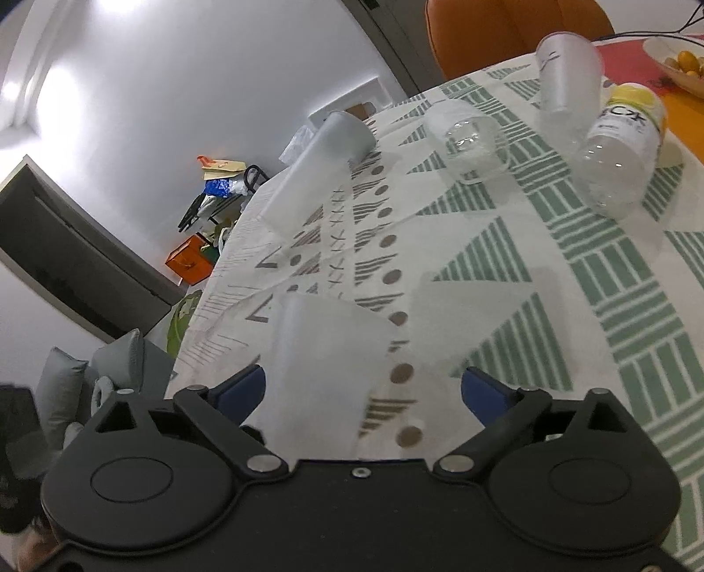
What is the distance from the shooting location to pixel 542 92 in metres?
0.247

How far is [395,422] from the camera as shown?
0.206 m

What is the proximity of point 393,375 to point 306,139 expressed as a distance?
1.642 metres

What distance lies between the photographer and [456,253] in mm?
259

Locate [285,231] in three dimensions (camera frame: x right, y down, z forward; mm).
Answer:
(-97, -74, 414)

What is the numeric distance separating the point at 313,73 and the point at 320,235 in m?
1.521

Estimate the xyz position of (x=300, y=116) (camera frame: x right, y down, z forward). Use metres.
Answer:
(-0.338, -0.970, 1.646)

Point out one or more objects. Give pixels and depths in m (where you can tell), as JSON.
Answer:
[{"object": "table", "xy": [572, 308], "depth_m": 0.177}, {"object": "clear glass", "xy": [469, 145]}, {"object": "yellow cap", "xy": [636, 96]}, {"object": "tall frosted cup", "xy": [316, 176], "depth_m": 0.401}]

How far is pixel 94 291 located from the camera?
2406mm

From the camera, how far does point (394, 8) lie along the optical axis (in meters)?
1.148

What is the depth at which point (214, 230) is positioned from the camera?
2.057 metres

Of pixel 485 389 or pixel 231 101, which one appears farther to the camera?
pixel 231 101

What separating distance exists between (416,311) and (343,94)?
5.473 feet

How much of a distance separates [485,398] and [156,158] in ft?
7.922

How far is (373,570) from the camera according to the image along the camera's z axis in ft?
0.106

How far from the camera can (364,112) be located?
1.582 m

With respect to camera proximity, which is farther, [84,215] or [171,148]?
[84,215]

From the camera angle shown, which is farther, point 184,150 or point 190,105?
point 184,150
